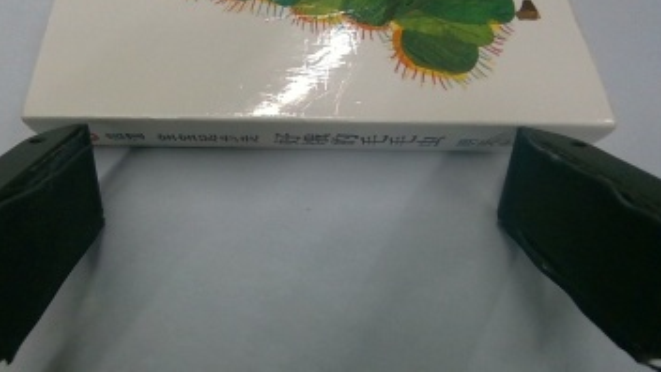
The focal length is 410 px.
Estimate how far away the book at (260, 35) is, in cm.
9.6
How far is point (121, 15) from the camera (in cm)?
9.8
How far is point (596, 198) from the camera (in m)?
0.06
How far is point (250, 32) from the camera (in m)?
0.10
